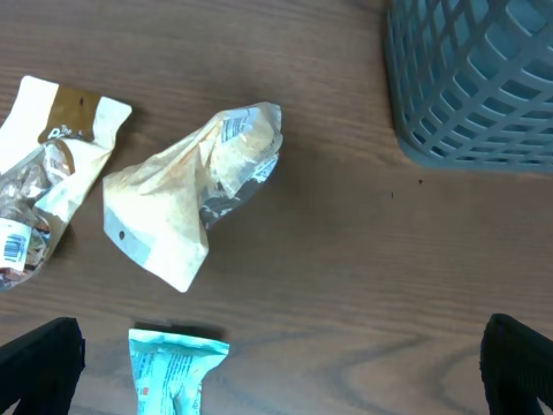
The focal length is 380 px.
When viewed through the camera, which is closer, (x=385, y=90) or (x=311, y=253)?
(x=311, y=253)

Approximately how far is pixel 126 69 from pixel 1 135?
145 millimetres

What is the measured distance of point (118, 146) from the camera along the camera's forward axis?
0.382 metres

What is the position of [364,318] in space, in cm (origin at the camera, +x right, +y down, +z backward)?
(8.4, 10.6, -36.0)

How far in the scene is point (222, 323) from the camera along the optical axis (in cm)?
34.1

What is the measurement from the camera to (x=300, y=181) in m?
0.397

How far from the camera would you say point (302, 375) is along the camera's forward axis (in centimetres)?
33.6

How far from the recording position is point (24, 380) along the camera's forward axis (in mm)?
72

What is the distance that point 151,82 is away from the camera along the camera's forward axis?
41.2 cm

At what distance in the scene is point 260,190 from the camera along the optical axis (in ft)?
1.274

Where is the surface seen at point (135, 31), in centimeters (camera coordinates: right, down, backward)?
(-16.7, -20.7, -43.2)

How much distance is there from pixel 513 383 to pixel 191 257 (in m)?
0.249

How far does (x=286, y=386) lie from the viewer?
331 millimetres

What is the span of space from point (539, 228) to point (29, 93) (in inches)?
22.13

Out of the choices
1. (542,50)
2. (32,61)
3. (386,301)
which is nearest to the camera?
(542,50)

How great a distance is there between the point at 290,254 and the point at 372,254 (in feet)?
0.274

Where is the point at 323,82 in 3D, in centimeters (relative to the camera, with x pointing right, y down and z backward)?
(5.4, -14.7, -44.2)

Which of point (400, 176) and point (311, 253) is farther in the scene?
point (400, 176)

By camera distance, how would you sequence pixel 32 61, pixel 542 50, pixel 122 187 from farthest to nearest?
pixel 32 61
pixel 122 187
pixel 542 50

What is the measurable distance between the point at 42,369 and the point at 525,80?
0.969 feet

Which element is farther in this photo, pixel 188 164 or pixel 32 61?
pixel 32 61

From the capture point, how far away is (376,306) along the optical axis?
36.6 centimetres

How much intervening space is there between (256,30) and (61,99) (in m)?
0.237
